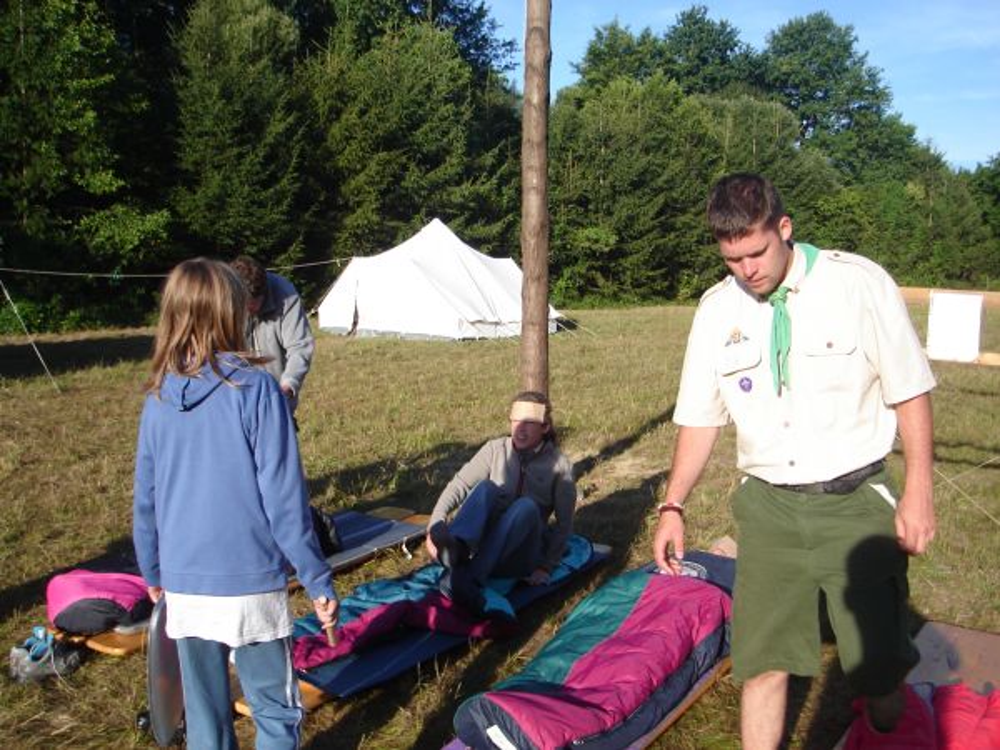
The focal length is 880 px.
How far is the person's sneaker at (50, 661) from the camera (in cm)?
367.6
